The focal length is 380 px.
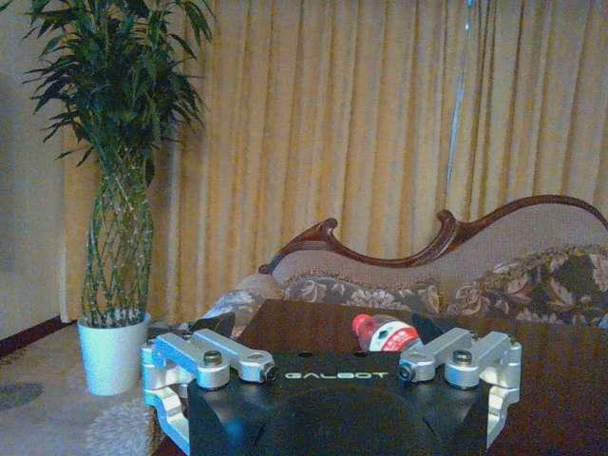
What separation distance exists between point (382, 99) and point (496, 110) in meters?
0.69

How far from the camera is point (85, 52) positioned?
60.92 inches

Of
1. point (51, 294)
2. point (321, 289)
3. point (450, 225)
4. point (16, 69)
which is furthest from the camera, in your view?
point (51, 294)

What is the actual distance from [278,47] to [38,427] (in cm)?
226.7

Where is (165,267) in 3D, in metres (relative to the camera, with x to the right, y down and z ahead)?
(-0.916, 0.225, 2.435)

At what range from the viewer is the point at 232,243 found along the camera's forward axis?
2437 millimetres

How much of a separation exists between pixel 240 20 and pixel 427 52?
114.6cm

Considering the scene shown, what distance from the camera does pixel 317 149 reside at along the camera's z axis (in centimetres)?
230.6

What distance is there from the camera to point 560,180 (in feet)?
7.38

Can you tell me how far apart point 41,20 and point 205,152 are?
1.19 m

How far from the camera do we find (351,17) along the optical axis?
222.6cm

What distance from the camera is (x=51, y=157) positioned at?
2.34m

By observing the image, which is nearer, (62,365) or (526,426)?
(526,426)

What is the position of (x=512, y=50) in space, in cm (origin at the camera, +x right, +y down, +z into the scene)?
(122.5, -108.2, 219.6)

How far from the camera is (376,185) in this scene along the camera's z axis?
2319mm

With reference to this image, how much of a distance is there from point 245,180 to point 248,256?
1.627 feet

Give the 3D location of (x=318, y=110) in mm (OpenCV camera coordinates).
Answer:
(78, -750, 2287)

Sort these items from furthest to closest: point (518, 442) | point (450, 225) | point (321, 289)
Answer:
point (450, 225) > point (321, 289) > point (518, 442)

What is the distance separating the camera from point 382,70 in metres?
2.24

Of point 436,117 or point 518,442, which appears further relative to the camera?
point 436,117

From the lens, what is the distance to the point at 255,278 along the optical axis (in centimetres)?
176.6

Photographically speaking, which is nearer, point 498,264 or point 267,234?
point 498,264

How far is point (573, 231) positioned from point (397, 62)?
1.33 metres
